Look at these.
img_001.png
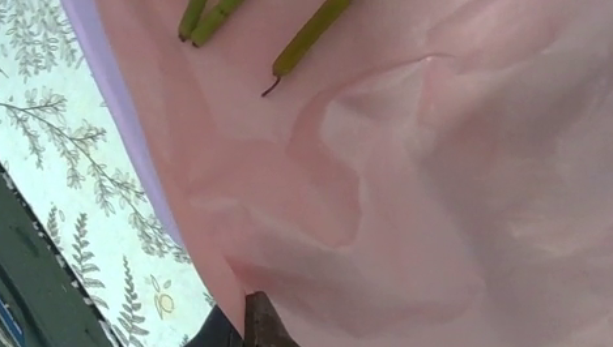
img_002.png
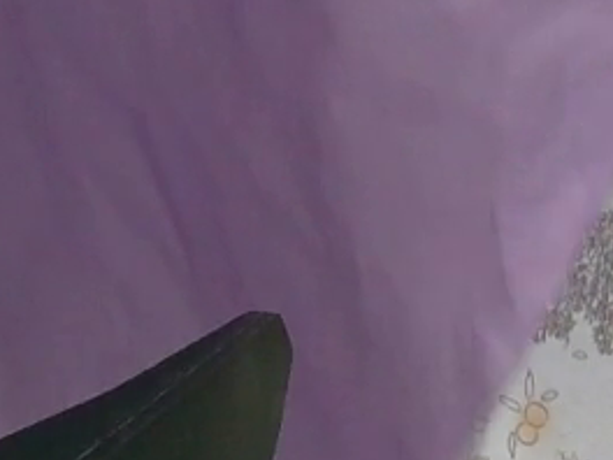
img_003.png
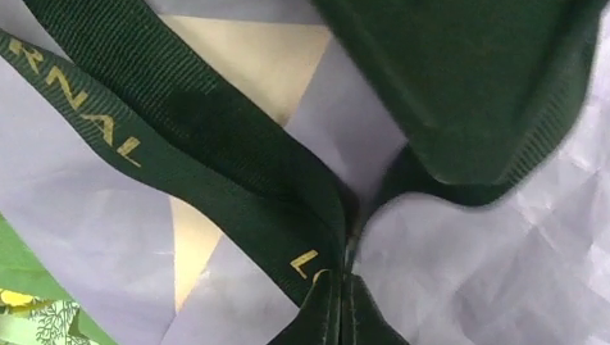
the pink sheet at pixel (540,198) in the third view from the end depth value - 16.0 cm.
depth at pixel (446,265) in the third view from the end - 17.1 cm.
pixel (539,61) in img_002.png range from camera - 36.8 cm.
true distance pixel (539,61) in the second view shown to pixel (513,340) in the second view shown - 10.6 cm.
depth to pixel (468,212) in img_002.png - 37.6 cm.
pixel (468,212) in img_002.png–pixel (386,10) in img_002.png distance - 8.5 cm.
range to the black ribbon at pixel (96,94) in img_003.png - 13.2 cm.
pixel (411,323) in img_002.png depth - 38.6 cm.
